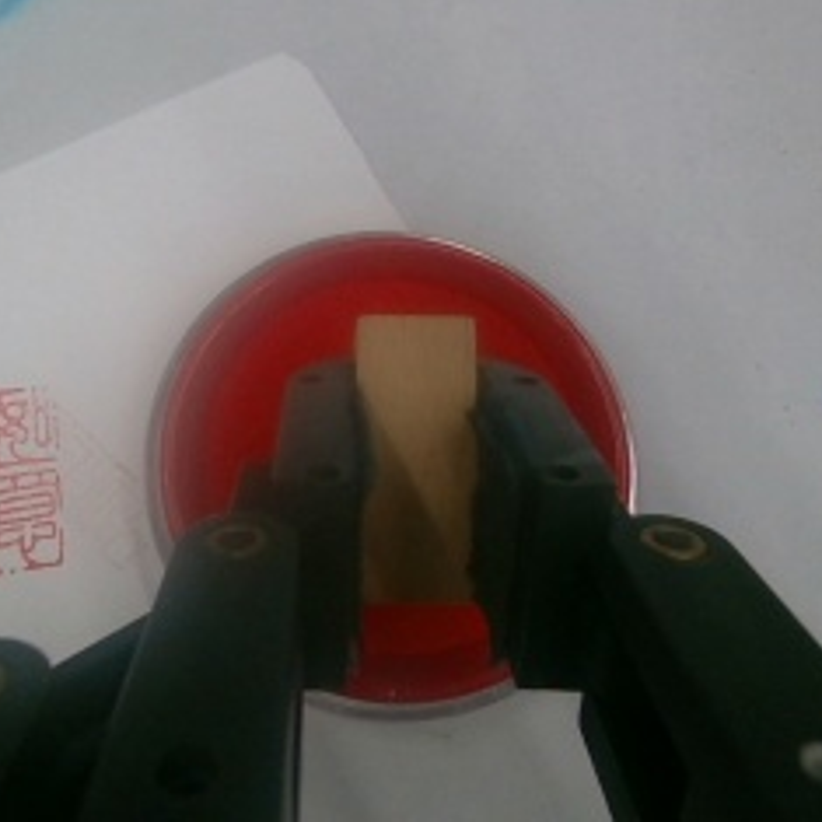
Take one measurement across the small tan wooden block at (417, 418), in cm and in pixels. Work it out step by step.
True size ≈ 3.4 cm
Opposite edges: (415, 315), (421, 598)
Size in the image = √((421 - 415)² + (598 - 315)²) = 283 px
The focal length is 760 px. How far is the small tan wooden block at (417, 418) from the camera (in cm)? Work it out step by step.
Distance = focal length × true size / size in the image = 760 × 3.4 / 283 = 9.1 cm
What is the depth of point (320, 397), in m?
0.092
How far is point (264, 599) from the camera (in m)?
0.064
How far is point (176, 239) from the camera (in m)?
0.143
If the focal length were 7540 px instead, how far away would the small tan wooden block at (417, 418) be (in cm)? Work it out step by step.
Distance = focal length × true size / size in the image = 7540 × 3.4 / 283 = 90.6 cm
